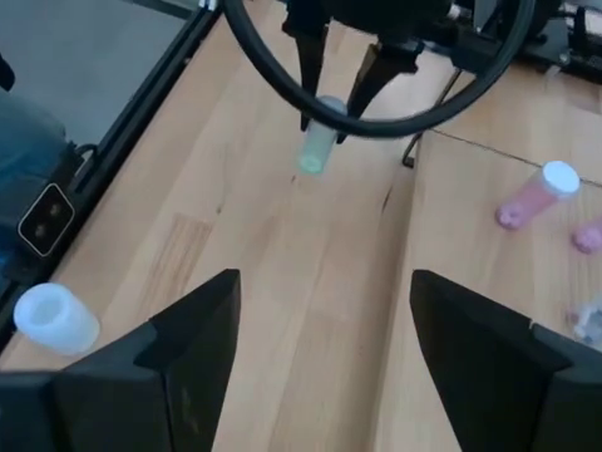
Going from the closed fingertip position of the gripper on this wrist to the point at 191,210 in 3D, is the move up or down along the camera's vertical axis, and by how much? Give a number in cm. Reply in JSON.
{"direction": "up", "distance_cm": 3.2}

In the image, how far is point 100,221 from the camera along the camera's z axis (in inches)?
12.88

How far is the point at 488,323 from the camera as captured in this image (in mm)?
78

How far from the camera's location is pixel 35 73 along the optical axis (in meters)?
1.349

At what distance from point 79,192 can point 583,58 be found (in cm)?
60.4

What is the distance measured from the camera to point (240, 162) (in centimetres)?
37.7

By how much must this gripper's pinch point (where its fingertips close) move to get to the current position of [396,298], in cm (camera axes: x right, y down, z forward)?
(6.0, 3.3, 18.2)

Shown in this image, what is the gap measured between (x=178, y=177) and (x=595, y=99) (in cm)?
51.5

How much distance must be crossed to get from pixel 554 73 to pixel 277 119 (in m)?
0.376

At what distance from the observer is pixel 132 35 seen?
150.8 cm

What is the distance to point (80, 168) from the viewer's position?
0.343m

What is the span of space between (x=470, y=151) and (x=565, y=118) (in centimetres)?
20.8

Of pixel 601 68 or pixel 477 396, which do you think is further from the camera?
pixel 601 68

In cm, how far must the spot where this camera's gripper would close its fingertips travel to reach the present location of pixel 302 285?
22.2

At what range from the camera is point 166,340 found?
2.70 inches

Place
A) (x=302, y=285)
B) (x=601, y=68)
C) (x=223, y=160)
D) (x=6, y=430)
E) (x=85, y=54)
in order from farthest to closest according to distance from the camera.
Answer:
(x=85, y=54)
(x=601, y=68)
(x=223, y=160)
(x=302, y=285)
(x=6, y=430)

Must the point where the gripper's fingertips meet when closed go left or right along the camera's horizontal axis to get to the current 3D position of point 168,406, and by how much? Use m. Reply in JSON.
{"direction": "left", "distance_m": 0.027}

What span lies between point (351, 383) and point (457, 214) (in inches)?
6.21

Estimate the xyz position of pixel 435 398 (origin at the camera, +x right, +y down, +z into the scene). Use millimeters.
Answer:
(85, 109, 259)

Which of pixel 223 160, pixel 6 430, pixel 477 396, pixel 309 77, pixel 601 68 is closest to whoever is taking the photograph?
pixel 6 430

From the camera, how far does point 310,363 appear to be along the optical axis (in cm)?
30.0

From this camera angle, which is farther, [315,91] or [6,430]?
[315,91]

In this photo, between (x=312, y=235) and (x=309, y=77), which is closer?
(x=309, y=77)

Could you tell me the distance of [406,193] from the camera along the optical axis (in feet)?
1.289

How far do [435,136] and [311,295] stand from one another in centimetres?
18.4

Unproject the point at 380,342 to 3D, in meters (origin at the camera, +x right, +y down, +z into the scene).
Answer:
(0.061, 0.090, 0.317)

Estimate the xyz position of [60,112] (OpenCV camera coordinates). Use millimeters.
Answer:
(-775, -366, 1289)
